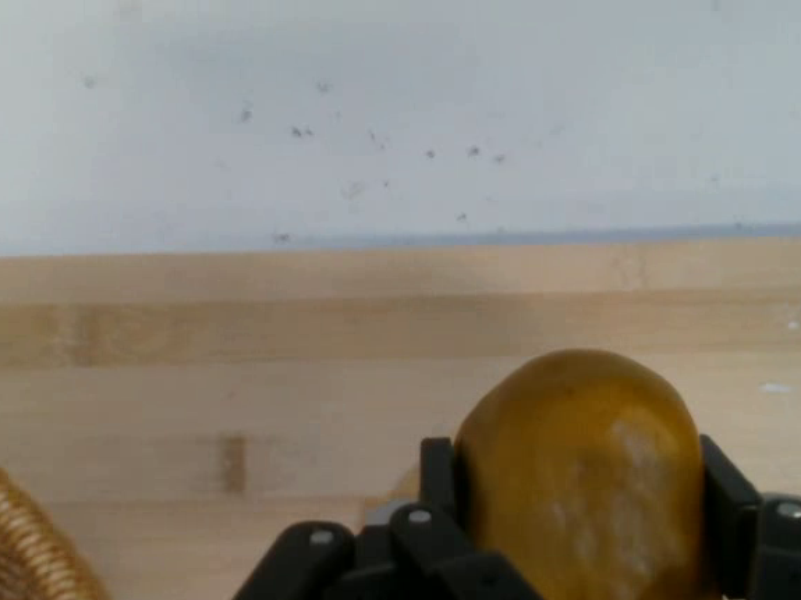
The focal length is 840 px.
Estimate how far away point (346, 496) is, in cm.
28.8
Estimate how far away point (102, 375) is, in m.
0.302
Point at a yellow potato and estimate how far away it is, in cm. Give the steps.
Position in the image: (588, 482)
Endpoints: (467, 502), (703, 470)
Size in pixels = √((703 − 467)² + (502 − 470)²) = 238 px
Real size ≈ 4.6 cm
Distance = focal length × real size ÷ size in pixels = 840 × 4.6 ÷ 238 = 16.2 cm
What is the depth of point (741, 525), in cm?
14.7
